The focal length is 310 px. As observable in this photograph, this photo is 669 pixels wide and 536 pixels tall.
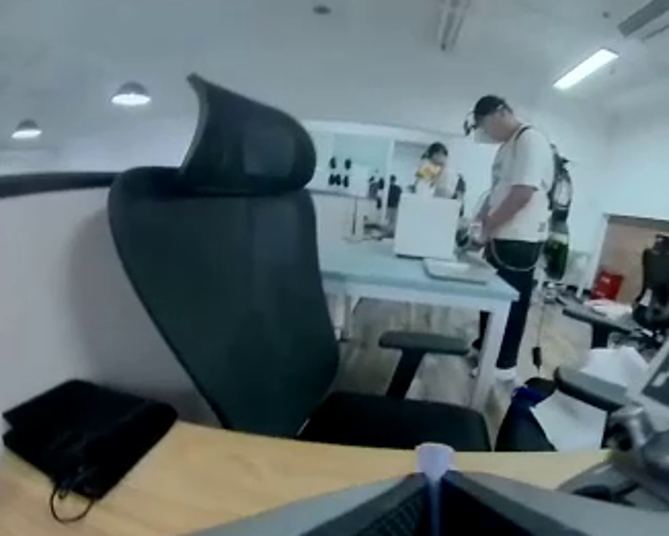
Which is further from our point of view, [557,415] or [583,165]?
[583,165]

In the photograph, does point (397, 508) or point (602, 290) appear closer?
point (397, 508)

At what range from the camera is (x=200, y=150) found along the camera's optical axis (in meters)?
0.41

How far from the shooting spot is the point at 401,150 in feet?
15.85

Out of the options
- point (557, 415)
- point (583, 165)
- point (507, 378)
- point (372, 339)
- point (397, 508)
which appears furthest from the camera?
point (583, 165)

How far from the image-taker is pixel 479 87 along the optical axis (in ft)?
13.24

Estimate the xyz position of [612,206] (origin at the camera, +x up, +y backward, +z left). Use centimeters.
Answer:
(117.5, -360.8, -417.5)

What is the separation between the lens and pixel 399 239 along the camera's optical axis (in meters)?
1.33

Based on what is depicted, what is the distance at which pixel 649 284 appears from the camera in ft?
5.72

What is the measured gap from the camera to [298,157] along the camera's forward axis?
0.65 metres

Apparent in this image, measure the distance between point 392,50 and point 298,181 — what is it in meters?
4.66

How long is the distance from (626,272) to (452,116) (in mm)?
3440

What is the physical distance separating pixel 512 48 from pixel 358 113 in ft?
7.79

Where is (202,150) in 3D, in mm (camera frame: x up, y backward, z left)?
(155, -417, 178)

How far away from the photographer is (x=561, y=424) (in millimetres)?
590

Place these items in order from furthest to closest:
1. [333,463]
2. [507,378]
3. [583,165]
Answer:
1. [583,165]
2. [507,378]
3. [333,463]

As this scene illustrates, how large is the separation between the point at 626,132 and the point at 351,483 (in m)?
5.89

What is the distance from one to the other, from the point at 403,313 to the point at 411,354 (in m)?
2.25

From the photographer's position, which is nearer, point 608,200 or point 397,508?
point 397,508

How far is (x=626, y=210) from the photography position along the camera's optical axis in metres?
3.28

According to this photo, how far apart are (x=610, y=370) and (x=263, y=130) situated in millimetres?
997

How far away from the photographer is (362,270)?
107.4cm

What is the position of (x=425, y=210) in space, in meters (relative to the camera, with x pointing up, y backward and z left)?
(0.255, -1.297, -0.379)
